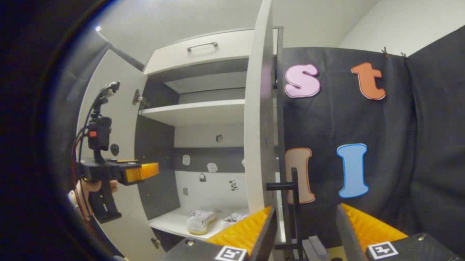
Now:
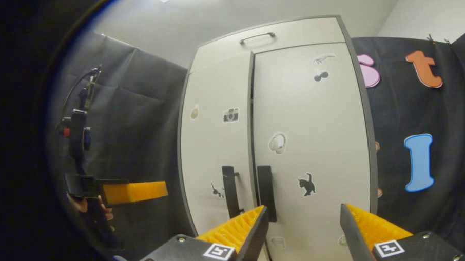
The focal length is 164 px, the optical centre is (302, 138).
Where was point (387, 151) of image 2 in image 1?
[319, 158]
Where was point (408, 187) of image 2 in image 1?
[341, 193]
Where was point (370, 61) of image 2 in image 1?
[314, 71]
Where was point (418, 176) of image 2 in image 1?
[351, 183]
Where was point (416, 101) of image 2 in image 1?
[354, 111]
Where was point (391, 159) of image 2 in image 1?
[323, 166]
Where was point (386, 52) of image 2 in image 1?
[333, 62]
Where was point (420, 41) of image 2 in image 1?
[373, 54]
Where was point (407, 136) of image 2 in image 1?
[340, 144]
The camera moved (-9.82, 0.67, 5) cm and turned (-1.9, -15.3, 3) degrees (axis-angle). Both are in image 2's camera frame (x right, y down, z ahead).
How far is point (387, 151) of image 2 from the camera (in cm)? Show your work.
In image 1: (319, 158)
Lens distortion: too large to triangulate
Depth ≈ 66.0 cm
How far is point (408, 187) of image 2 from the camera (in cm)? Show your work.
In image 1: (341, 193)
Lens distortion: too large to triangulate
Depth ≈ 61.1 cm
